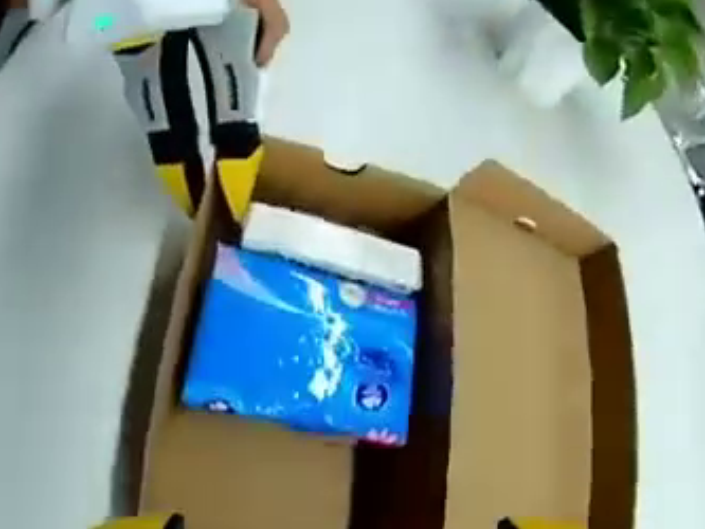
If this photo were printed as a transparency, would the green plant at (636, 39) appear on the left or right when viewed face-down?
left
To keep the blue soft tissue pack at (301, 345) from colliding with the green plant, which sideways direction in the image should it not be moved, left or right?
right
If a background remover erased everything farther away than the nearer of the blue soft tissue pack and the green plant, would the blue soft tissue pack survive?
yes
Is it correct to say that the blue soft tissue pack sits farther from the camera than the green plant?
no
